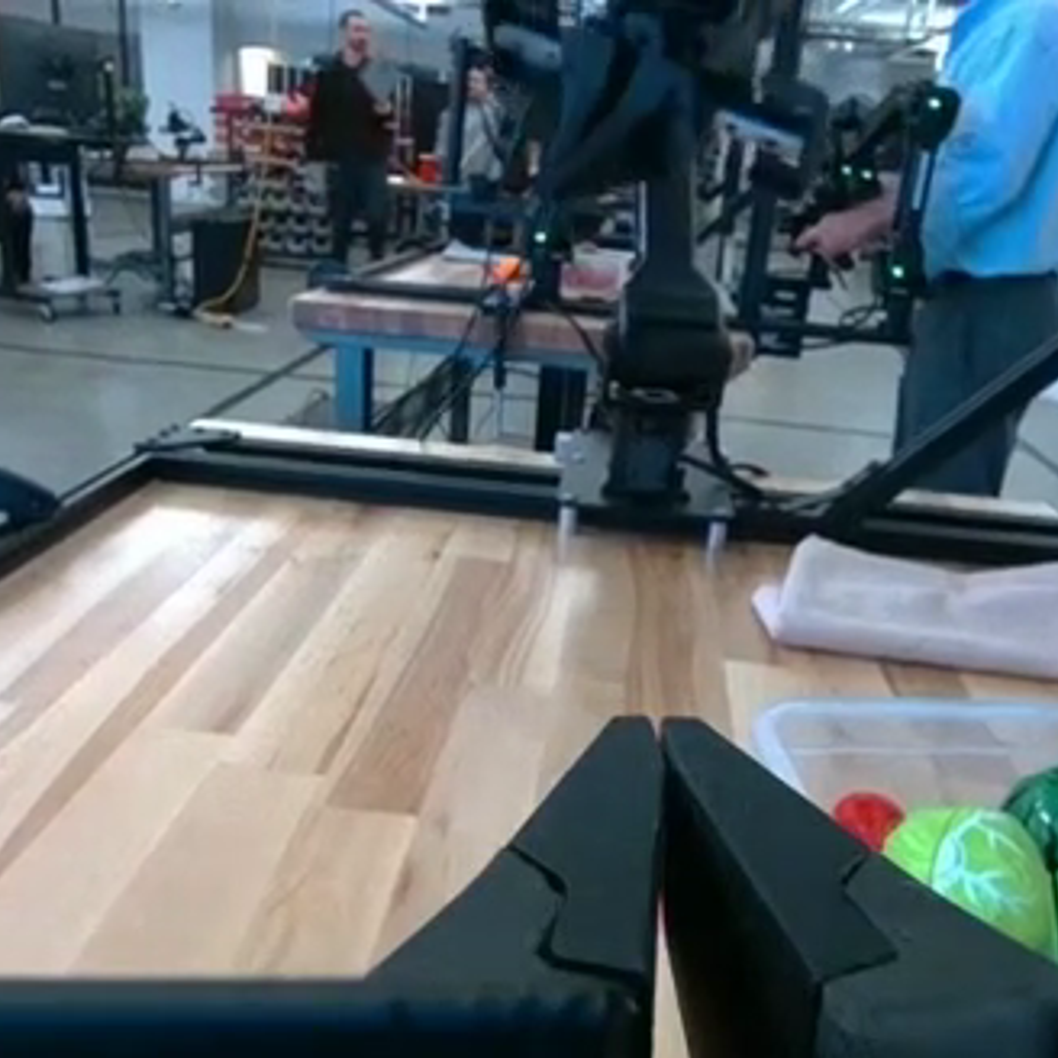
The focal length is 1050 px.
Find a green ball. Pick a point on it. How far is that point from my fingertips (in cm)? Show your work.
Where the fingertips would meet: at (676, 773), depth: about 11.0 cm
Green ball: at (962, 849), depth: about 31.4 cm
Forward = object depth - fingertip depth = 31.4 - 11.0 = 20.4 cm
Right of the fingertips: about 10.5 cm
Down from the fingertips: about 5.9 cm
Straight-line distance = sqrt(forward^2 + right^2 + down^2) = sqrt(20.4^2 + 10.5^2 + 5.9^2) = 23.7 cm
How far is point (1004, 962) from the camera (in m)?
0.06
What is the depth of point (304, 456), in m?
0.81
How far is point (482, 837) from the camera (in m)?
0.40
